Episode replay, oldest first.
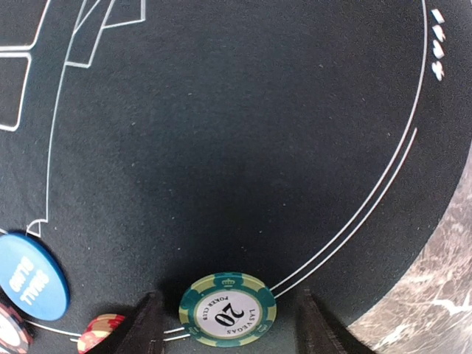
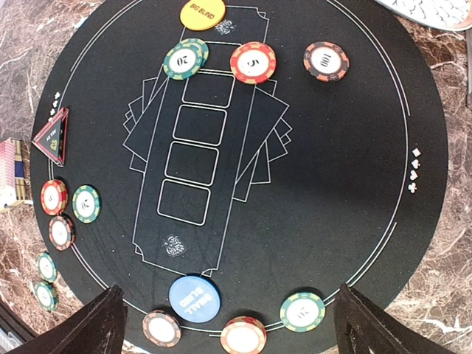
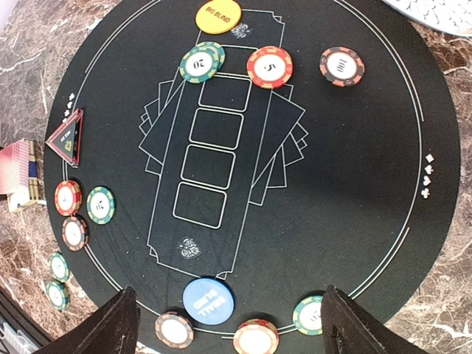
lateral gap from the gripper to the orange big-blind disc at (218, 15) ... left 13mm
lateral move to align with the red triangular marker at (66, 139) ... left 196mm
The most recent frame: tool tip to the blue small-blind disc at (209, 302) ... 135mm
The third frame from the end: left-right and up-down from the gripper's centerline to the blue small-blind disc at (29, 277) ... left 95mm; up 7mm
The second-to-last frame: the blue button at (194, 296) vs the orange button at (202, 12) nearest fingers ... the blue button
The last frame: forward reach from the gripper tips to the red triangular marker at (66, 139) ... 190mm
